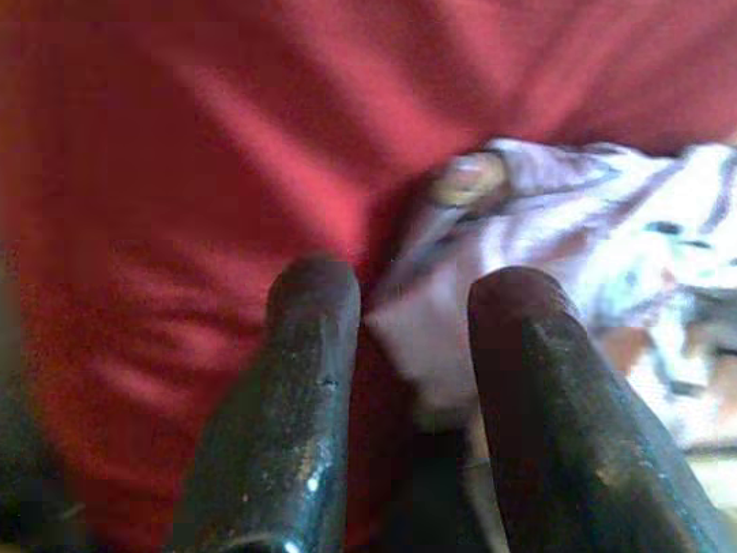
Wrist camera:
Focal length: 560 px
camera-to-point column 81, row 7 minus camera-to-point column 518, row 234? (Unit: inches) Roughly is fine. Approximately -9 inches.
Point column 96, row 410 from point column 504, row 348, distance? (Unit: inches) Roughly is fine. Approximately 15 inches.
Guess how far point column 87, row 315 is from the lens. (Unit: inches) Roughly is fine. Approximately 13 inches.
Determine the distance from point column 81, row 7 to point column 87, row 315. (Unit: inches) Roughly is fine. Approximately 8 inches.
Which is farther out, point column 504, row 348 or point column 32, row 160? Point column 32, row 160.
